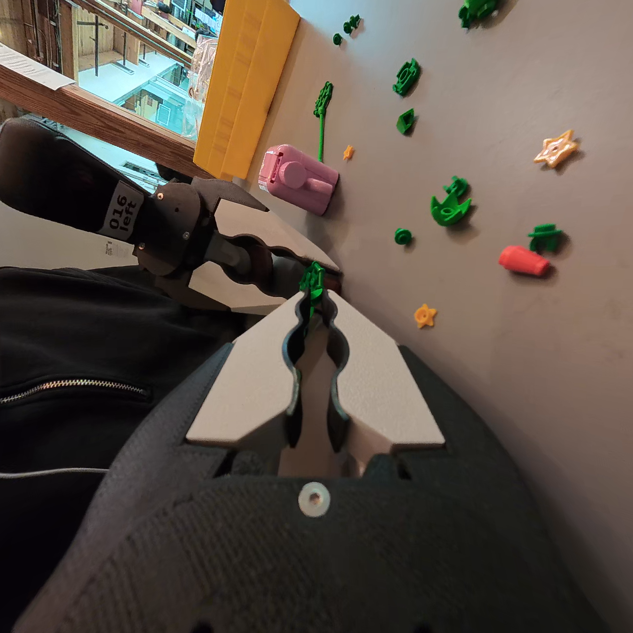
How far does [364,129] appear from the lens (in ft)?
0.605

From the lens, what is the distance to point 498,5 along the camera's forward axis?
0.362ft

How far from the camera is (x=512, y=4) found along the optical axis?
105 millimetres

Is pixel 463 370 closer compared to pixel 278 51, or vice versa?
pixel 463 370

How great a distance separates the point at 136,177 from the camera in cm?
444.3

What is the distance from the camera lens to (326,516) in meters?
0.048

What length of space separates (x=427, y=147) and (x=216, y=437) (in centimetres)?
15.2

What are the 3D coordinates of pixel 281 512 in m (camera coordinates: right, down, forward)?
(-0.006, 0.036, 0.048)

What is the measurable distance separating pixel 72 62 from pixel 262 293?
6.973 m

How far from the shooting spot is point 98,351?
273 mm

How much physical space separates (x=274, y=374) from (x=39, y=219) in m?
4.615

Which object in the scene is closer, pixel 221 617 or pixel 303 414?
pixel 221 617

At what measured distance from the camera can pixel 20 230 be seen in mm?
3075

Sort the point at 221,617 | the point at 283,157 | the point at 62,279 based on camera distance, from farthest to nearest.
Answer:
the point at 62,279, the point at 283,157, the point at 221,617

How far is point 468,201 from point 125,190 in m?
0.209

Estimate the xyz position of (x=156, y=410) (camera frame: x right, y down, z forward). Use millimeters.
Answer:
(-43, 25, 71)

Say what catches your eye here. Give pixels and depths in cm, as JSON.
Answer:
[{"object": "yellow box", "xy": [246, 82], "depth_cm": 44.4}]

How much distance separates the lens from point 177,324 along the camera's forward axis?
34.1 cm
